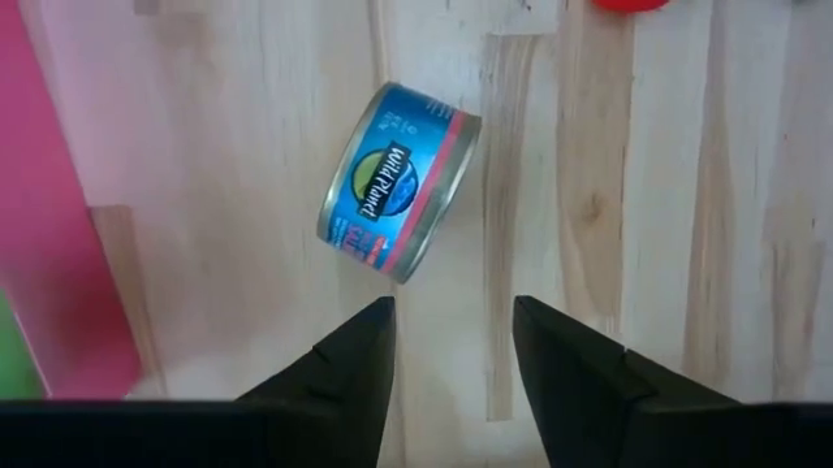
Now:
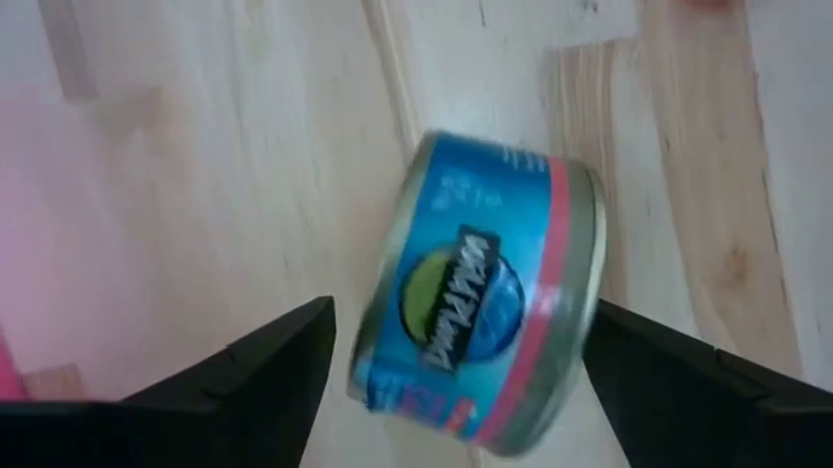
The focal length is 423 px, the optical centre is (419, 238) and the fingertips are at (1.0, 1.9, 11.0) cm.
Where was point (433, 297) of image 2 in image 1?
[370, 177]
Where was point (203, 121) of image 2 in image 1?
[235, 47]
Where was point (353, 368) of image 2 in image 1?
[322, 211]
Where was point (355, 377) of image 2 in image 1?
[323, 218]
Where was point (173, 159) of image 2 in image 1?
[210, 72]
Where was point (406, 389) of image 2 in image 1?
[350, 227]
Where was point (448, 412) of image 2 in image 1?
[371, 245]
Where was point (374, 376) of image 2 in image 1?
[333, 218]
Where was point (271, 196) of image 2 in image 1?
[279, 111]
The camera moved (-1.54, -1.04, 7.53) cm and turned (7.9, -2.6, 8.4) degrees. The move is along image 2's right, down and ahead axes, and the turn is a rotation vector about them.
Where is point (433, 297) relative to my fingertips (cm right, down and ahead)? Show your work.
Match in image 1: (370, 177)
Lens distortion: small
Without the rotation = (370, 177) rotated by (-7.9, 2.6, -8.4) degrees = (386, 242)
Shift in y = 242 - 297 = -55 px
Pixels from centre = 242 - 238 = 4 px
Depth = (focal length * move down - pixels from centre * move ahead) / shift = (423 * (-1.04) - 4 * 7.53) / (-55) = (-439.92 - 30.12) / (-55) = -470.04 / (-55) = 8.5 cm
Right of the camera = (x - centre x) * depth / focal length = (433 - 419) * 8.5 / 423 = 0.3 cm
Down from the camera = (y - centre y) * depth / focal length = (297 - 238) * 8.5 / 423 = 1.2 cm
Offset = (right, down, depth) - fingertips = (0.3, 1.2, 8.5) - (1.0, 1.9, 11.0) = (-0.7, -0.7, -2.5) cm
Is that point where the fingertips would close? maybe
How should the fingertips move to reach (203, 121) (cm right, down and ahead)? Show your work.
Match in image 1: (235, 47)
Lens distortion: small
Without the rotation = (235, 47) rotated by (-7.9, 2.6, -8.4) degrees = (245, 141)
Shift in x = 245 - 203 = 42 px
Pixels from centre = 245 - 419 = -174 px
Depth = (focal length * move right - pixels from centre * move ahead) / shift = (423 * (-1.54) - (-174) * 7.53) / 42 = (-651.42 - (-1310.22)) / 42 = 658.8 / 42 = 15.7 cm
Right of the camera = (x - centre x) * depth / focal length = (203 - 419) * 15.7 / 423 = -8.0 cm
Down from the camera = (y - centre y) * depth / focal length = (121 - 238) * 15.7 / 423 = -4.3 cm
Offset = (right, down, depth) - fingertips = (-8.0, -4.3, 15.7) - (1.0, 1.9, 11.0) = (-9.0, -6.2, 4.7) cm
Is that point where the fingertips would close? no
